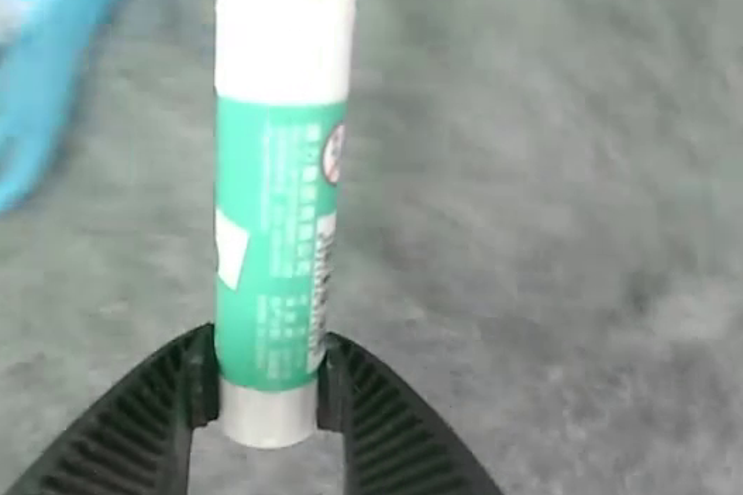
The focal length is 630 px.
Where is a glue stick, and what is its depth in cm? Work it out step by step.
Position in the image: (271, 181)
Edge pixels: (215, 185), (336, 191)
Apparent span = √((336 − 215)² + (191 − 185)²) = 121 px
True span ≈ 2.1 cm
Distance from the camera = focal length × true span / apparent span = 630 × 2.1 / 121 = 10.9 cm
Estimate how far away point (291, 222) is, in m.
0.108
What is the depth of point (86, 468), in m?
0.090
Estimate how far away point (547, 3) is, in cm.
17.5
